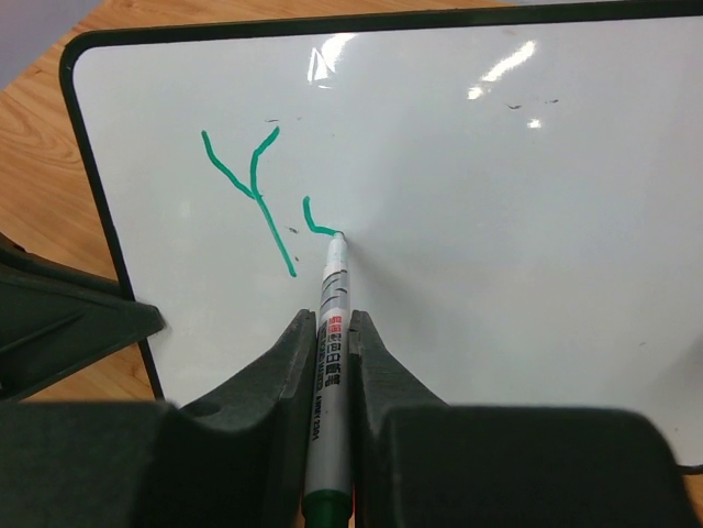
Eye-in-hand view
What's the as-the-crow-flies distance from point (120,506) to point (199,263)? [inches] 7.7
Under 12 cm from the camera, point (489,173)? No
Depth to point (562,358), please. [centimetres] 20.9
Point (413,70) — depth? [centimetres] 16.0
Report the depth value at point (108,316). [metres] 0.225
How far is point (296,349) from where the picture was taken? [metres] 0.109
